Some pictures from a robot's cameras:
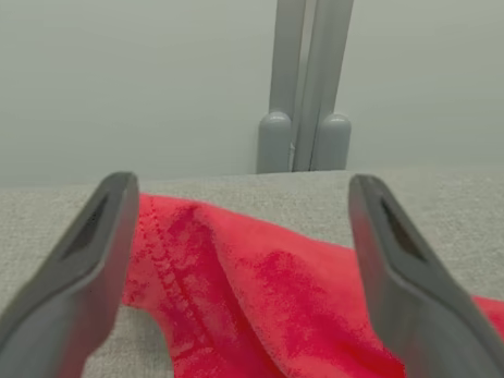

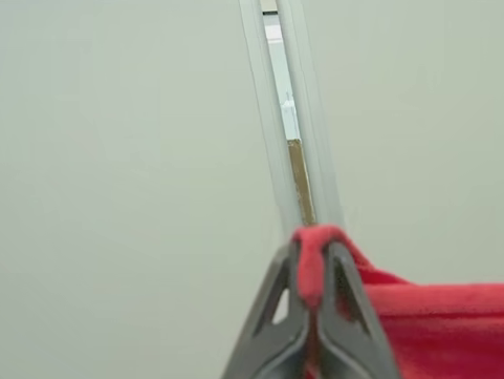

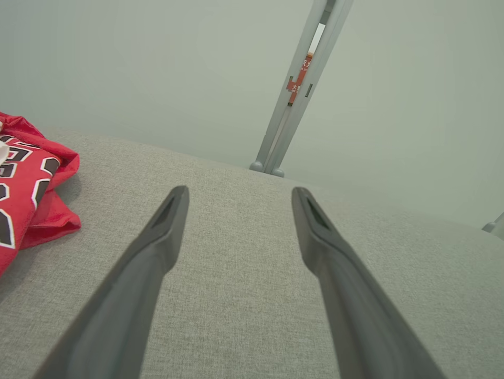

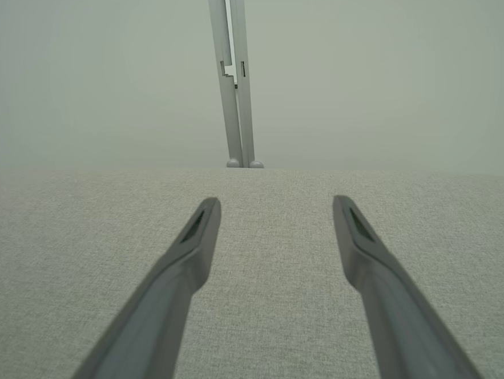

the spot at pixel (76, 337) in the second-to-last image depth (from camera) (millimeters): 50
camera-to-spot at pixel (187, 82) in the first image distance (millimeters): 583
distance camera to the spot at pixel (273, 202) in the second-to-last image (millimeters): 385
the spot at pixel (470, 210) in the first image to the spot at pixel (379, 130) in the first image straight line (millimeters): 368
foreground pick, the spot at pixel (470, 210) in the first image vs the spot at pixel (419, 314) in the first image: spot at pixel (419, 314) in the first image
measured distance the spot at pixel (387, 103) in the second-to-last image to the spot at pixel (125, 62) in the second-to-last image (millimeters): 700
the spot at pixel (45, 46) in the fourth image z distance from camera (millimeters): 747
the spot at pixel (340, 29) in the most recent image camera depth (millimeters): 599
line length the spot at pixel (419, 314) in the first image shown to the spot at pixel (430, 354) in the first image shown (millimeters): 7
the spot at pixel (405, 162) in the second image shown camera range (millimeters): 778
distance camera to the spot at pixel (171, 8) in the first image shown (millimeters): 530
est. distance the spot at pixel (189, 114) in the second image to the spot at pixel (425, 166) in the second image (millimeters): 364
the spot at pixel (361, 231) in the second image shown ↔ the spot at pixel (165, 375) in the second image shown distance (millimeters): 337
